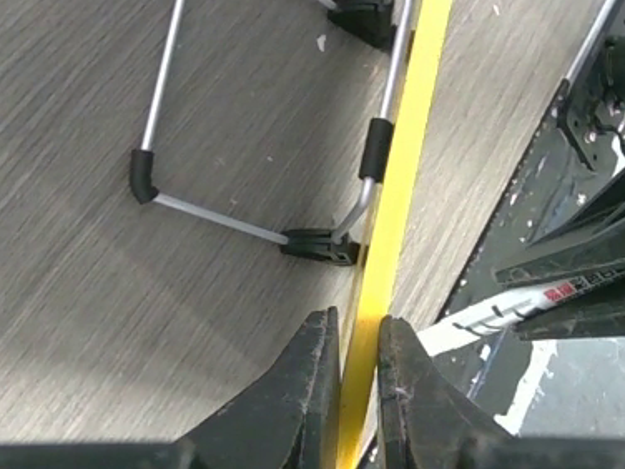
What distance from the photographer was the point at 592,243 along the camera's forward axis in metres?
0.196

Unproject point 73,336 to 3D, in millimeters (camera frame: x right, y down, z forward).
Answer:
(-110, 47, 340)

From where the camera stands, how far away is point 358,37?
452mm

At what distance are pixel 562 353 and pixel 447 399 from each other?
54.1cm

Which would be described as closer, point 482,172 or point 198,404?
point 198,404

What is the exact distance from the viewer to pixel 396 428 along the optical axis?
0.297 feet

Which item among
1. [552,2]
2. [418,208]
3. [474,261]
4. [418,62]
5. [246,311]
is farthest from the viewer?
[552,2]

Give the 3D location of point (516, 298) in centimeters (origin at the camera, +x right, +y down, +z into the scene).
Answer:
(6.3, 2.0, 21.6)

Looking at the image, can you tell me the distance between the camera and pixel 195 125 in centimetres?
38.2

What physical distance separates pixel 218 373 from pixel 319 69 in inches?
7.43

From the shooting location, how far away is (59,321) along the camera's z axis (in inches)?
13.24

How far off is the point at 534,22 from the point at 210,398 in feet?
1.325

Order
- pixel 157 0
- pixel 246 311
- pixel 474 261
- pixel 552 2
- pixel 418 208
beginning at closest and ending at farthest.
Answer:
pixel 157 0 < pixel 246 311 < pixel 418 208 < pixel 474 261 < pixel 552 2

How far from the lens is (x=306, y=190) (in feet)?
1.406

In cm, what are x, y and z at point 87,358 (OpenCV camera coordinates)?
(-10.5, 5.8, 34.4)

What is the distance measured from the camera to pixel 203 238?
0.384 m

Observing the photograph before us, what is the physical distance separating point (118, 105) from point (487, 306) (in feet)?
0.715

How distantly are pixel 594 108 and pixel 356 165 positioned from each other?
287 mm

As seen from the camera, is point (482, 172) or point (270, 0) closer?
point (270, 0)

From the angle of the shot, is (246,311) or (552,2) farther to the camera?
(552,2)

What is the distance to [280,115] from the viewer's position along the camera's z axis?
41.6cm

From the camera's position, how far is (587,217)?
227 millimetres

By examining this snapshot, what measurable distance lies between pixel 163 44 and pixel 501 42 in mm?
292
